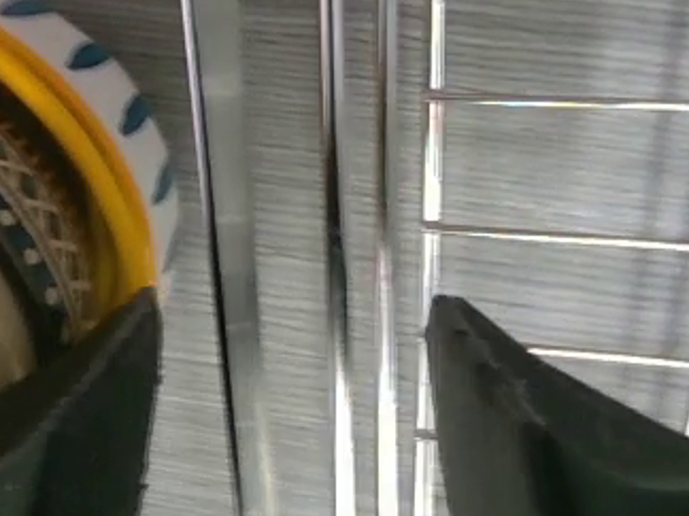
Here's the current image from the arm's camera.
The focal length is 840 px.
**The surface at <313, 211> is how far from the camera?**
about 21.2 cm

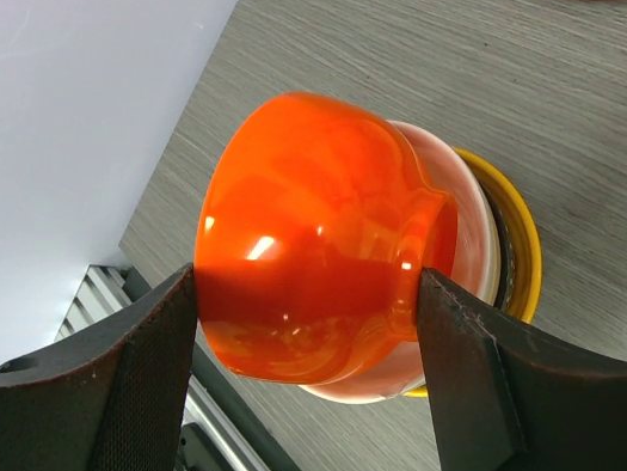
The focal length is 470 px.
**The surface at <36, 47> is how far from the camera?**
about 36.0 cm

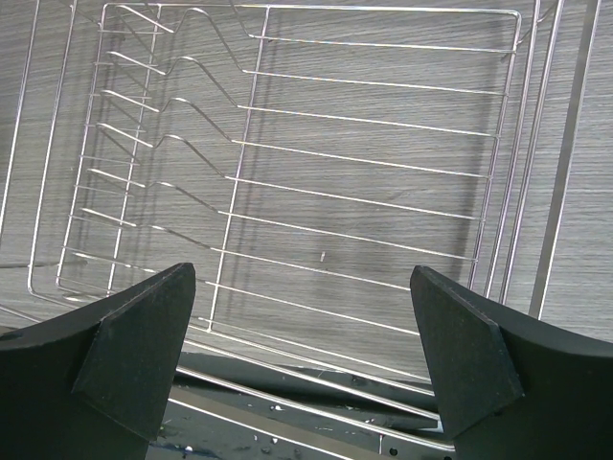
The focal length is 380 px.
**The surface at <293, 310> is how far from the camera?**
about 32.2 cm

